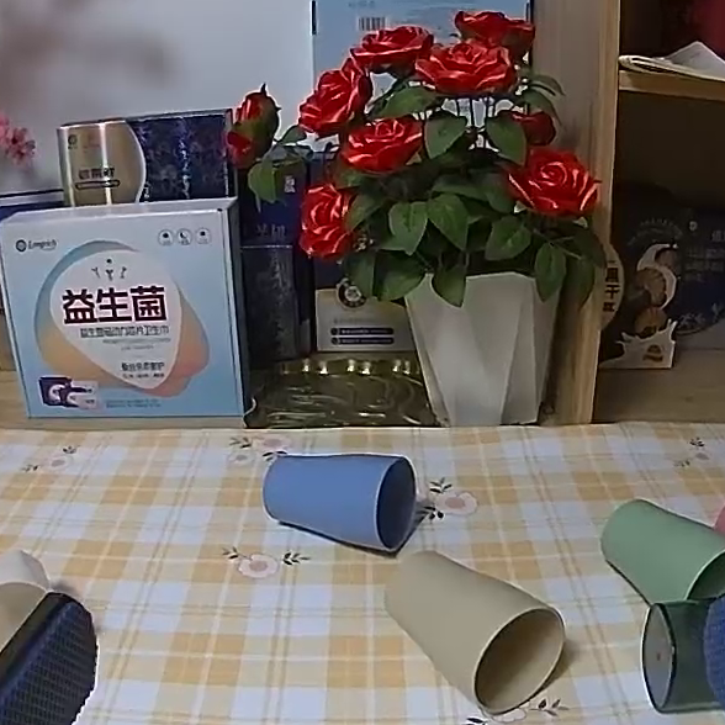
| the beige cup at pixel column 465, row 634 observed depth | 40.5 cm |
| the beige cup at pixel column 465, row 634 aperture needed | 6.4 cm |
